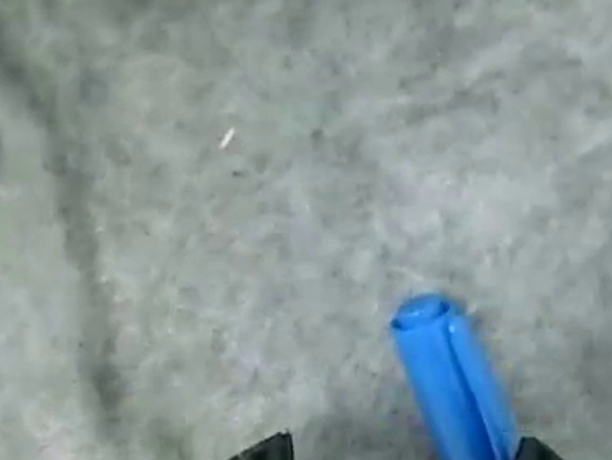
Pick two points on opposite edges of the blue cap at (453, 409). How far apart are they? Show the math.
True size: about 1.4 cm
Edge pixels: (425, 420), (501, 391)
Apparent size = sqrt((501 - 425)^2 + (420 - 391)^2) = 81 px
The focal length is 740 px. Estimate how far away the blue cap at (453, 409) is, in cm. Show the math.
Distance from the camera = focal length * true size / apparent size = 740 * 1.4 / 81 = 12.8 cm
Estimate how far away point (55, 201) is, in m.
0.118
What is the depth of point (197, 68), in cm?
11.4
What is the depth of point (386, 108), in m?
0.119
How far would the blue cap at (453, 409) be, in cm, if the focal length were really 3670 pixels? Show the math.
Distance from the camera = focal length * true size / apparent size = 3670 * 1.4 / 81 = 63.4 cm
